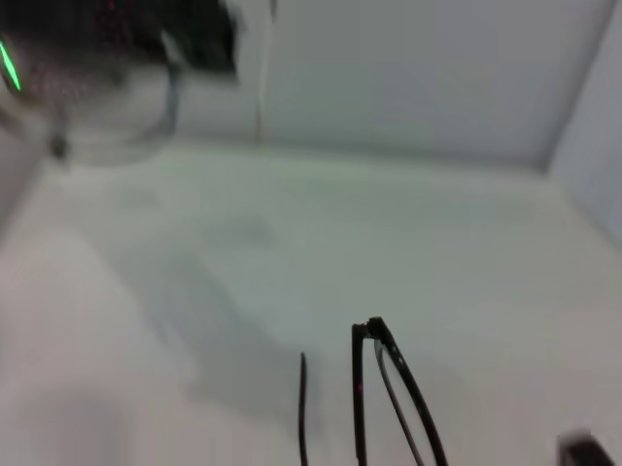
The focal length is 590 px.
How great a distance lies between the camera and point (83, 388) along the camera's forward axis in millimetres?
422

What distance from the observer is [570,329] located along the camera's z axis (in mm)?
556

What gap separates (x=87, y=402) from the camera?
0.41 m

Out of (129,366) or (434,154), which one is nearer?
(129,366)

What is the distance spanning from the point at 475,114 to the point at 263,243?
395mm

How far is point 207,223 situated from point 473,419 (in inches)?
13.11

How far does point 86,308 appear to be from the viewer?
49.0 cm

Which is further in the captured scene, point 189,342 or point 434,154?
point 434,154

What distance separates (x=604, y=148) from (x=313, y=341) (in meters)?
0.48

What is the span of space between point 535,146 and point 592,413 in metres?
0.49

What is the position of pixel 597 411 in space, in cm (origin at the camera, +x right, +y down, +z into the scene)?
(22.1, 14.0, 47.0)

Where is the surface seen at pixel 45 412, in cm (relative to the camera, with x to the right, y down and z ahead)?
(-18.4, 12.0, 40.1)

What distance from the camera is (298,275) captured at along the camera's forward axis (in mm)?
569

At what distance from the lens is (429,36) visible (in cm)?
75.7

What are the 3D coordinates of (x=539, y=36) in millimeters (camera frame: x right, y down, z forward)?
(292, -261, 781)

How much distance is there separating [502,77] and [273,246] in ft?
1.38

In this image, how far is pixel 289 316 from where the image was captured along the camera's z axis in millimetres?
513

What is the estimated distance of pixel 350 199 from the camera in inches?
28.77

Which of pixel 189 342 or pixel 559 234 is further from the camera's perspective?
pixel 559 234

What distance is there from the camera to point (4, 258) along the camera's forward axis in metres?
0.52

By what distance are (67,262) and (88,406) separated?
171 mm
